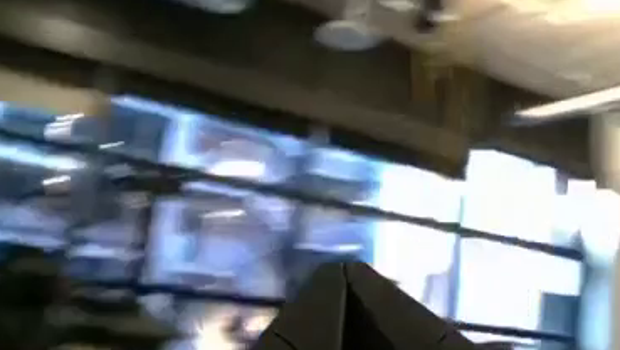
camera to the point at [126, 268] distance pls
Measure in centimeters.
around 292.4 centimeters

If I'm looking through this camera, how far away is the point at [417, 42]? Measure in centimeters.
around 337.7 centimeters

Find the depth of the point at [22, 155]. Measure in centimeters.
around 271.6 centimeters

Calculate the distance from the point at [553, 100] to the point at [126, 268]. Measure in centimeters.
around 295.2 centimeters

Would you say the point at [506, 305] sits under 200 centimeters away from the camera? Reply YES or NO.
NO

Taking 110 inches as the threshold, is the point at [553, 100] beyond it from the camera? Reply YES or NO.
YES

